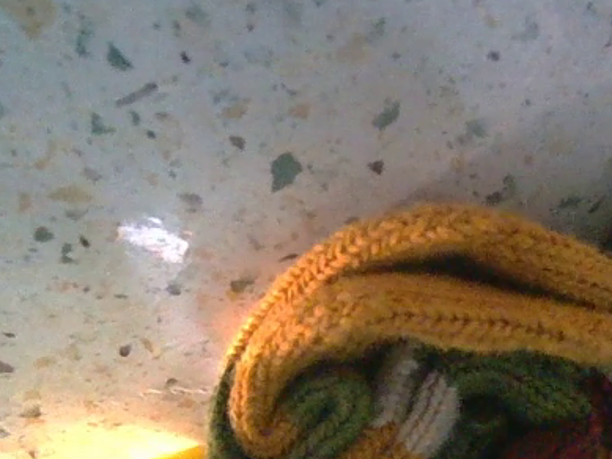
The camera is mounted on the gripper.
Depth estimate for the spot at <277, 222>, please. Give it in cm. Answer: 6.8 cm
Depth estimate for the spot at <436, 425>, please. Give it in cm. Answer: 6.0 cm
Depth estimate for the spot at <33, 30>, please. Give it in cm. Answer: 5.1 cm
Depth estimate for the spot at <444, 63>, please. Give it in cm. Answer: 6.0 cm
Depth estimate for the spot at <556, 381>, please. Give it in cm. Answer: 6.0 cm
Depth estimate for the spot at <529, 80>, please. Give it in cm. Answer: 6.4 cm
